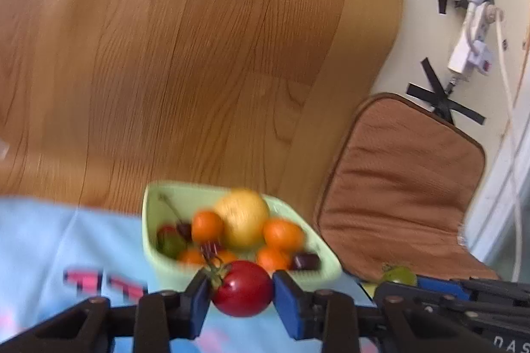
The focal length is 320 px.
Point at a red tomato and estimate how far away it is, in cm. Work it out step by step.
Pixel: (246, 291)
Edges: (233, 316), (257, 264)
Span in pixels = √((257 - 233)² + (316 - 264)²) = 57 px
Real span ≈ 2.6 cm
Depth = focal length · real span / span in pixels = 320 · 2.6 / 57 = 14.6 cm
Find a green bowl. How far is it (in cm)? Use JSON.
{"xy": [187, 198], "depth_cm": 36.4}
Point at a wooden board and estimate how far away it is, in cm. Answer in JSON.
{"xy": [130, 47], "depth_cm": 31.2}
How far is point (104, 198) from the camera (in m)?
0.377
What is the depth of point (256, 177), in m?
0.444
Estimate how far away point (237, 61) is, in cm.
34.5
